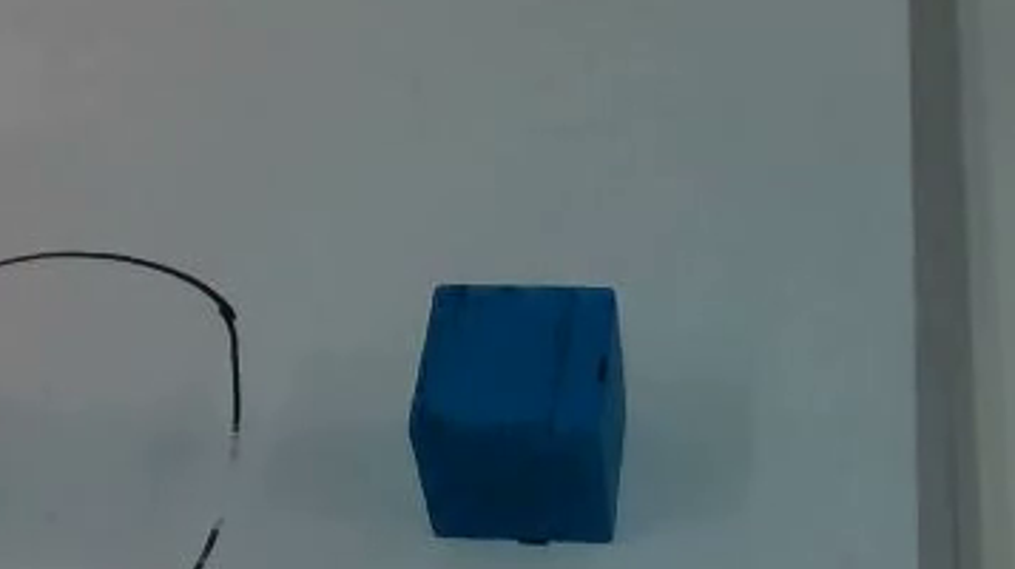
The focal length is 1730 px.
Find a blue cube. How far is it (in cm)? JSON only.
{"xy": [521, 376], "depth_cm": 43.8}
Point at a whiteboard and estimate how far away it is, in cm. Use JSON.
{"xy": [211, 163], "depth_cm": 57.5}
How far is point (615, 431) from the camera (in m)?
0.457
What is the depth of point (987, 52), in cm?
60.0
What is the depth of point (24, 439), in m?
0.501
